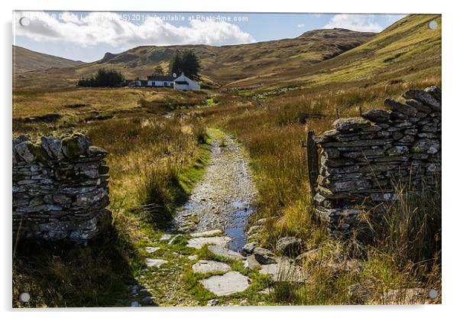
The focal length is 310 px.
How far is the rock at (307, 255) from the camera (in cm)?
388.8
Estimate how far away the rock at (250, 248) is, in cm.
454.7
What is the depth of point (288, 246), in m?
4.203
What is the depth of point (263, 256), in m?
4.121
